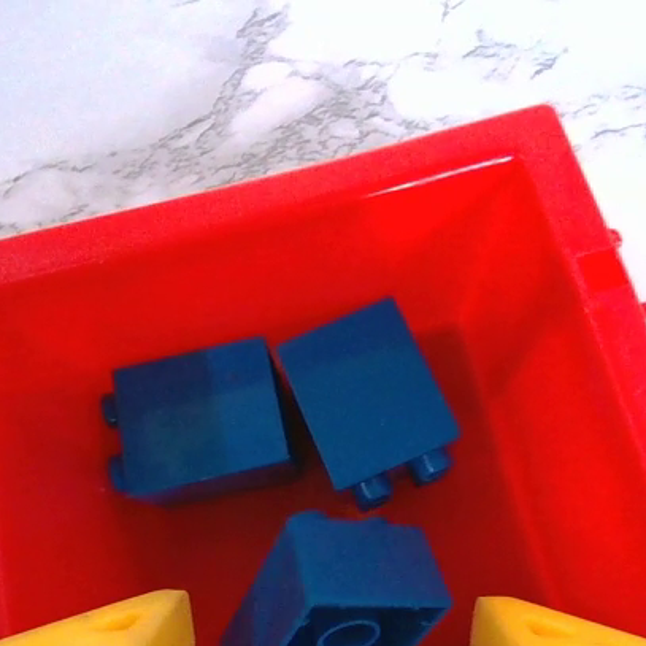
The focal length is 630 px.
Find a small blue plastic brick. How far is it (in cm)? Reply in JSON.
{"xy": [346, 594], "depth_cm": 11.2}
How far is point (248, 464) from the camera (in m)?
0.14
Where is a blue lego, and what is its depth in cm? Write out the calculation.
Pixel: (378, 416)
Opposite edges: (336, 321), (400, 465)
Apparent size = √((400 - 336)² + (465 - 321)²) = 158 px
Physical size ≈ 3.7 cm
Depth = focal length × physical size / apparent size = 630 × 3.7 / 158 = 14.8 cm
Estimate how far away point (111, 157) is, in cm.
20.9
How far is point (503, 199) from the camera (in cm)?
11.7
